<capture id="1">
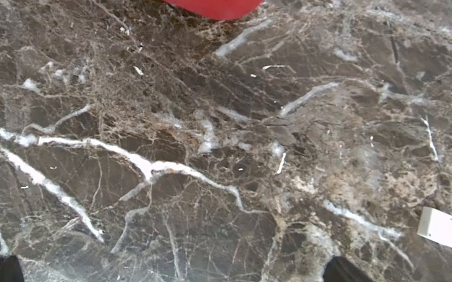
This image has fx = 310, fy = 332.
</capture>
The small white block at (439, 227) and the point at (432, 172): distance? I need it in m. In the real scene, the small white block at (439, 227) and the point at (432, 172) are separated by 0.030m, point to point.
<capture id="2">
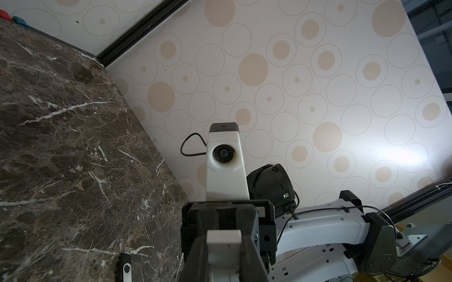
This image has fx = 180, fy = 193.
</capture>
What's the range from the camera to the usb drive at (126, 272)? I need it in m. The usb drive at (126, 272) has a depth from the camera of 0.276m.
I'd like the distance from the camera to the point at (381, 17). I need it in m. The point at (381, 17) appears at a camera distance of 0.601m.
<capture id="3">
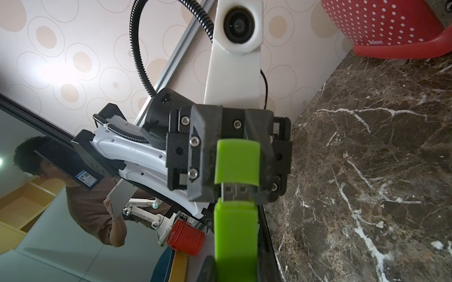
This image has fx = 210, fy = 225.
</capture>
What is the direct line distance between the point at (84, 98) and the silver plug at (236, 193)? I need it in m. Taking depth into account, the point at (84, 98) and the silver plug at (236, 193) are 0.814m apart.
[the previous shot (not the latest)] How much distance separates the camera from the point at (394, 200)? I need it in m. From where the picture was taken, the point at (394, 200) is about 0.672m away.
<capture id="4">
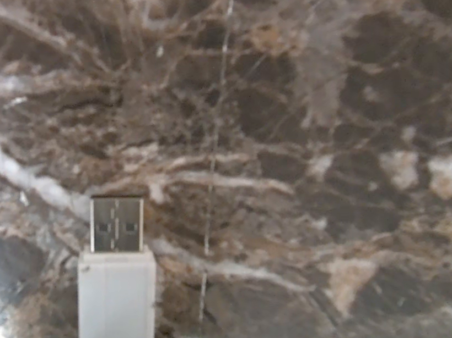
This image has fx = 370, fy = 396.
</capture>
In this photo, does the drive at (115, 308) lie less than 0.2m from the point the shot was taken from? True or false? true
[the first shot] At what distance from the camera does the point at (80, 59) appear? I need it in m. The z-distance from the camera to the point at (80, 59) is 0.179m.
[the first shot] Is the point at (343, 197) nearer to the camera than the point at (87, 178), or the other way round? Between the point at (343, 197) and the point at (87, 178), the nearer to the camera turns out to be the point at (87, 178).
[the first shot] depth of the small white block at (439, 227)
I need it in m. The z-distance from the camera to the small white block at (439, 227) is 0.208m.
